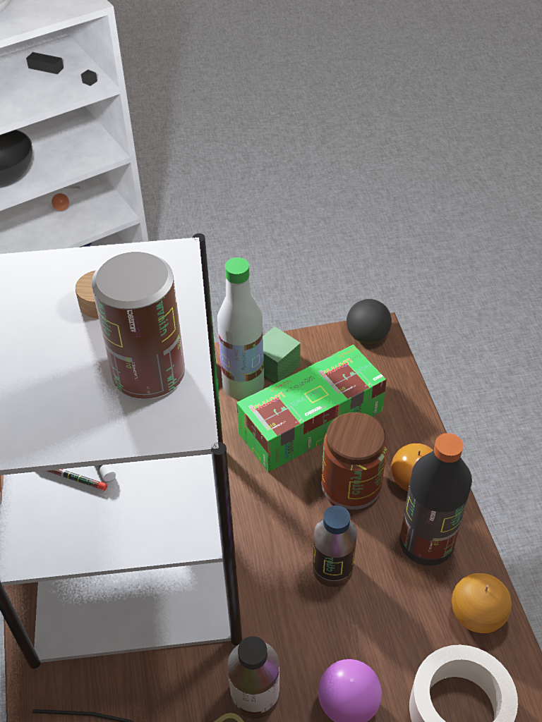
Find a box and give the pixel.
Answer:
(308, 406)

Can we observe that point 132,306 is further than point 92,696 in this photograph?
No

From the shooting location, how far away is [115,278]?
2.392 ft

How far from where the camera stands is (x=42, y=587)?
1093mm

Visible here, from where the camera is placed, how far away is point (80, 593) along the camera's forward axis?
108.7 cm

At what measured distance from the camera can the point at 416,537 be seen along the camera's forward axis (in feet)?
3.536

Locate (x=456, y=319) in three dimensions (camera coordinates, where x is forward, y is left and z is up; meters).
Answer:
(2.231, -0.456, 0.102)

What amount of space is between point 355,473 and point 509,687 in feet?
0.958

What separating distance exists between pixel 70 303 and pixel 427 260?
162.2 cm

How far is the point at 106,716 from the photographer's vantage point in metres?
0.994

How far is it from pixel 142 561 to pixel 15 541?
135mm

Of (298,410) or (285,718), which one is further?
(298,410)

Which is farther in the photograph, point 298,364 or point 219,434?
point 298,364

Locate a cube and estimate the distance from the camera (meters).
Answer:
(279, 355), 1.279 meters

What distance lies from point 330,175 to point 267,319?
59.8cm

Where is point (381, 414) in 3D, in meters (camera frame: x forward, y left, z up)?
(1.270, -0.155, -0.075)

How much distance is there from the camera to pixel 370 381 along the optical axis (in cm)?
121.7

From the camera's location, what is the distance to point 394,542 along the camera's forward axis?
44.72 inches

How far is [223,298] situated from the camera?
229.0cm
